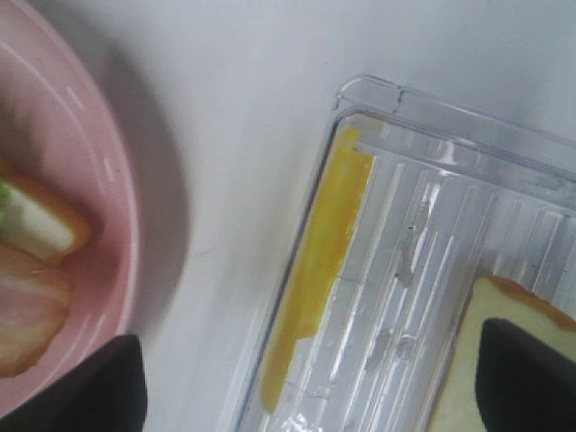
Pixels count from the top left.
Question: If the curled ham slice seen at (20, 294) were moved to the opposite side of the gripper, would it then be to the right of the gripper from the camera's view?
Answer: Yes

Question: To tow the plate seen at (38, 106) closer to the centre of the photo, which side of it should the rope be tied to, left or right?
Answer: Right

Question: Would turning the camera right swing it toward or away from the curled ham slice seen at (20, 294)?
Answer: Away from

